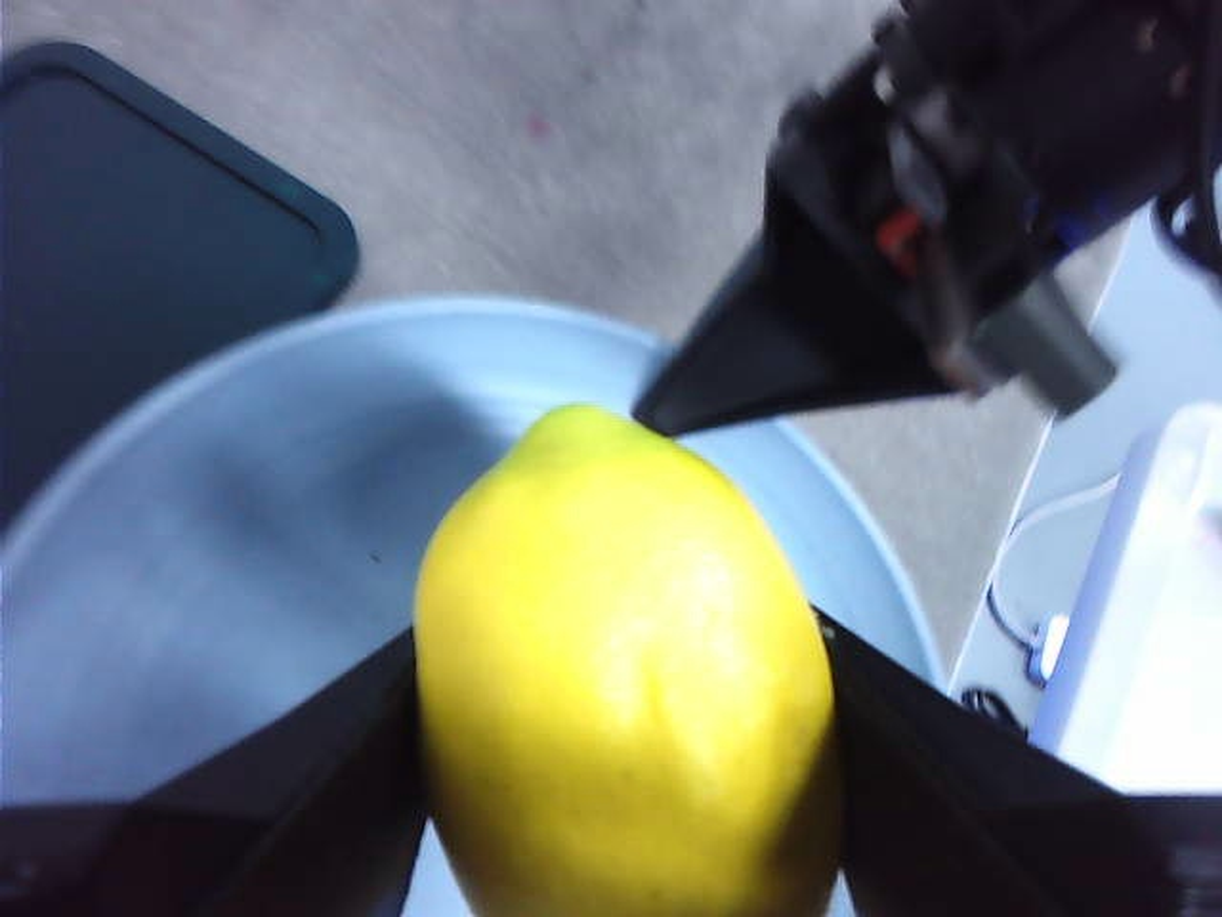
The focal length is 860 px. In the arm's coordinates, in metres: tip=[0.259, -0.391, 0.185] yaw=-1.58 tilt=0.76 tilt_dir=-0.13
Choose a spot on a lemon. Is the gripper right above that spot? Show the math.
Lemon: pixel (623, 669)
Going straight down, the gripper lands at: (625, 634)
Error right in the picture ~ -0.005 m
Error up in the picture ~ -0.012 m
Picture right, in the arm's axes = (cos(yaw), sin(yaw)) = (cos(-1.58), sin(-1.58)) = (-0.009, -1.000)
Picture up, in the arm's axes = (-sin(yaw), cos(yaw)) = (1.000, -0.009)
Move = error right * picture right + error up * picture up = -0.005 * (-0.009, -1.000) + (-0.012) * (1.000, -0.009) = (-0.012, 0.005) m
Goal = tip + move = (0.259, -0.391) + (-0.012, 0.005) = (0.247, -0.386) m
Distance to move = sqrt((-0.012)**2 + 0.005**2) = 0.013 m
Lined up (within 0.02 m)? 0.013 < 0.02, so yes
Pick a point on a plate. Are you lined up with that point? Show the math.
Plate: pixel (231, 554)
Going straight down, the gripper lands at: (625, 634)
Error right in the picture ~ -0.094 m
Error up in the picture ~ 0.040 m
Picture right, in the arm's axes = (cos(yaw), sin(yaw)) = (cos(-1.58), sin(-1.58)) = (-0.009, -1.000)
Picture up, in the arm's axes = (-sin(yaw), cos(yaw)) = (1.000, -0.009)
Move = error right * picture right + error up * picture up = -0.094 * (-0.009, -1.000) + 0.040 * (1.000, -0.009) = (0.041, 0.094) m
Goal = tip + move = (0.259, -0.391) + (0.041, 0.094) = (0.300, -0.297) m
Distance to move = sqrt(0.041**2 + 0.094**2) = 0.103 m
Lined up (within 0.02 m)? 0.103 >= 0.02, so no
